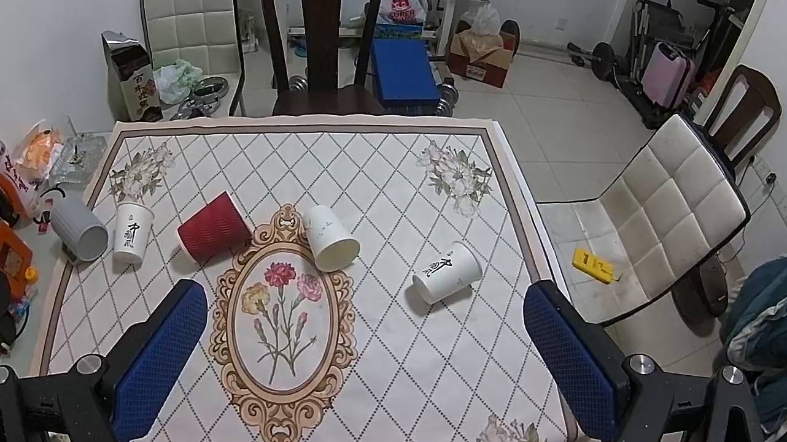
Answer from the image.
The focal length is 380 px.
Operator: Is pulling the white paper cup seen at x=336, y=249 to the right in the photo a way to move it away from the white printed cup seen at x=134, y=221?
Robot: yes
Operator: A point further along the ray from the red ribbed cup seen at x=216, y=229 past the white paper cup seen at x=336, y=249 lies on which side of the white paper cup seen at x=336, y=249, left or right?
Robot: right
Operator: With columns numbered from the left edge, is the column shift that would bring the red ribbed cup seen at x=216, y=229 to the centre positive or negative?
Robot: positive
